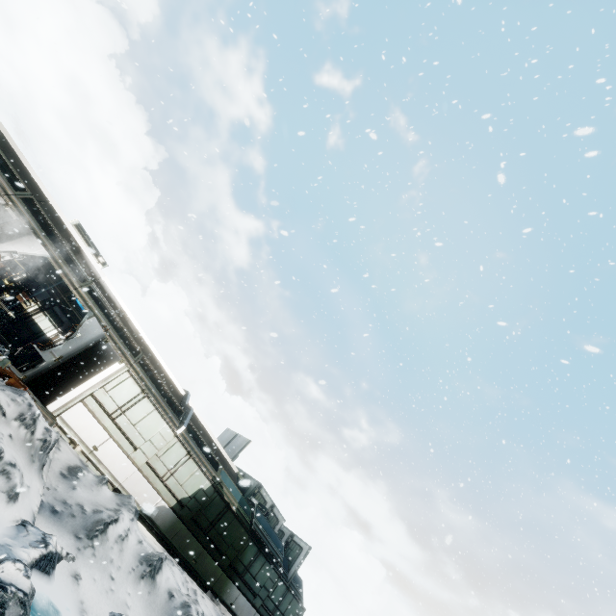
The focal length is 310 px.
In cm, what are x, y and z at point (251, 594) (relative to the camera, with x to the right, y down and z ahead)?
(-290, 1473, 1584)

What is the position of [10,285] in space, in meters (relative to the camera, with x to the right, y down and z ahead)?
(-15.63, -1.19, 16.16)

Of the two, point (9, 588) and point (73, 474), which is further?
point (73, 474)

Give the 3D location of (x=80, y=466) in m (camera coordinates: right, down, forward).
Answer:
(-7.44, 5.18, 10.07)

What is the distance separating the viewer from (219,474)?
51.5ft

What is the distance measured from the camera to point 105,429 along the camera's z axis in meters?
11.7

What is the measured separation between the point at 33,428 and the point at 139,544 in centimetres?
474

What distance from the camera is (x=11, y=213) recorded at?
404 inches

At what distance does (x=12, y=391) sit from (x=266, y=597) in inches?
655

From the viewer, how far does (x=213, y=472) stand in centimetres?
1521

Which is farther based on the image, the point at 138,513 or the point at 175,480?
the point at 175,480

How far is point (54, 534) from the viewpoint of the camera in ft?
23.0

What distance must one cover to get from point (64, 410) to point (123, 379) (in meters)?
2.03

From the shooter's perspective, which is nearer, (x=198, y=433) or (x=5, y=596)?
(x=5, y=596)

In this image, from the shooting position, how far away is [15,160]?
12141 mm

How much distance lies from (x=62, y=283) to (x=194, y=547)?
48.2 feet

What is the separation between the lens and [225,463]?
17.9 metres

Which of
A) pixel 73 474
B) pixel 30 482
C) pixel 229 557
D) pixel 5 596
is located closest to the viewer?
pixel 5 596

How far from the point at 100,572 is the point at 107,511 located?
1.74m

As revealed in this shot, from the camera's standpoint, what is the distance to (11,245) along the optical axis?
9.79 meters

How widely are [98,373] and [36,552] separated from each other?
703cm

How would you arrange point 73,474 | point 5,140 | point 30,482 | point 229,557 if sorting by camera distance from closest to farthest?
point 30,482
point 73,474
point 5,140
point 229,557

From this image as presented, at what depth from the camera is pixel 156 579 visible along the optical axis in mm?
8992
